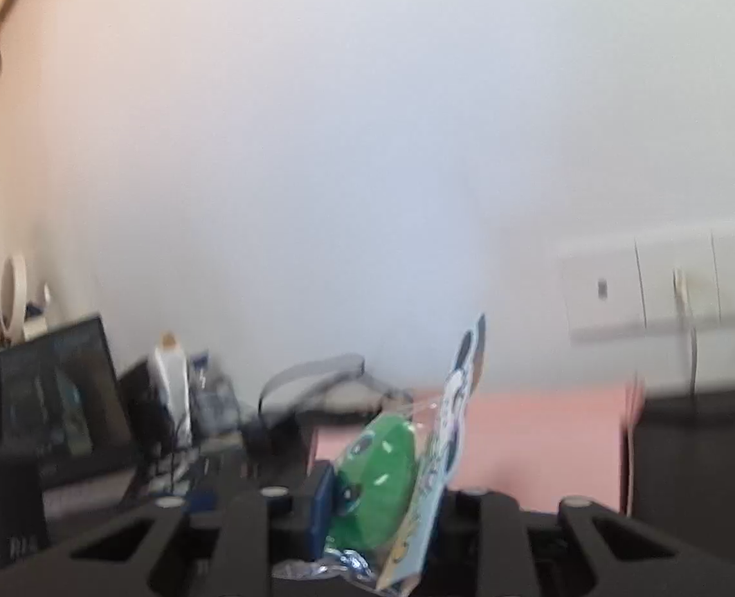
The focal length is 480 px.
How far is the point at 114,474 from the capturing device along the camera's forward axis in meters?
0.61

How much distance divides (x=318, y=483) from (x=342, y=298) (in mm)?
520

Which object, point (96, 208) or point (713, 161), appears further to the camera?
point (96, 208)

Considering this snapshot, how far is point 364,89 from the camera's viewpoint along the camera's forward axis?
1.799ft

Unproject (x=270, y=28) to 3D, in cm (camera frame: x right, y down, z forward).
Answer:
(-13.6, -38.9, 59.3)

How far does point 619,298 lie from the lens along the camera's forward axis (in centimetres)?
44.7

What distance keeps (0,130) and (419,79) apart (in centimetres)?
141.5

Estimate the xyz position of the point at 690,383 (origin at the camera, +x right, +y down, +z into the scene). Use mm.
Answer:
(342, 78, 415)

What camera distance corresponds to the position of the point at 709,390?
38.8 centimetres

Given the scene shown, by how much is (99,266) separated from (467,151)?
796 mm

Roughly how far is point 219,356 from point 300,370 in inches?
6.83

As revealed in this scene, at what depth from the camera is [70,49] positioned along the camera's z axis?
0.85m

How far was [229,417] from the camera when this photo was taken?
739 millimetres

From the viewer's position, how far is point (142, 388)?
74.5 cm

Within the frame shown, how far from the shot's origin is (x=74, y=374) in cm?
62.2

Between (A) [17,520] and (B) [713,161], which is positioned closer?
(A) [17,520]

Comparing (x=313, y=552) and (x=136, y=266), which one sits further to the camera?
(x=136, y=266)

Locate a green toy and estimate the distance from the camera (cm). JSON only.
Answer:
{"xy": [382, 486], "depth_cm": 11.5}
